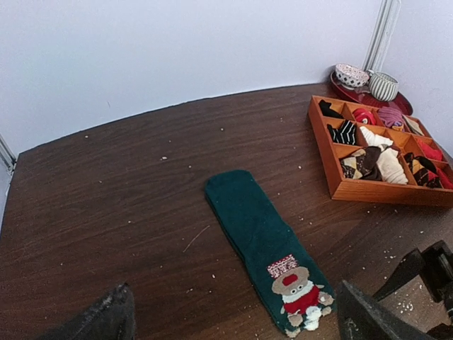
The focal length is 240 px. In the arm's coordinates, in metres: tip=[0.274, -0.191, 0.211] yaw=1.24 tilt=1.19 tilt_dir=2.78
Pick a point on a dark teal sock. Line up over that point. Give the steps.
Dark teal sock: pixel (290, 283)
Where the gripper would land: (225, 337)
Error right in the image: about 0.083 m
Error up in the image: about 0.067 m
Image right, in the arm's axes = (cos(yaw), sin(yaw)) = (cos(1.24), sin(1.24)) = (0.325, 0.946)
Image up, in the arm's axes = (-sin(yaw), cos(yaw)) = (-0.946, 0.325)
Move = error right * image right + error up * image up = 0.083 * (0.325, 0.946) + 0.067 * (-0.946, 0.325) = (-0.036, 0.100) m
Goal = tip + move = (0.274, -0.191) + (-0.036, 0.100) = (0.238, -0.091) m
Length of the move = sqrt((-0.036)^2 + 0.100^2) = 0.106 m
Already lined up (within 0.02 m)? 0.106 >= 0.02, so no
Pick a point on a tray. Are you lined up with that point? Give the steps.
Tray: pixel (345, 189)
Where the gripper would land: (225, 337)
Error right in the image: about 0.191 m
Error up in the image: about 0.210 m
Image right, in the arm's axes = (cos(yaw), sin(yaw)) = (cos(1.24), sin(1.24)) = (0.325, 0.946)
Image up, in the arm's axes = (-sin(yaw), cos(yaw)) = (-0.946, 0.325)
Move = error right * image right + error up * image up = 0.191 * (0.325, 0.946) + 0.210 * (-0.946, 0.325) = (-0.137, 0.249) m
Goal = tip + move = (0.274, -0.191) + (-0.137, 0.249) = (0.137, 0.058) m
Length of the move = sqrt((-0.137)^2 + 0.249^2) = 0.284 m
Lined up (within 0.02 m)? 0.284 >= 0.02, so no
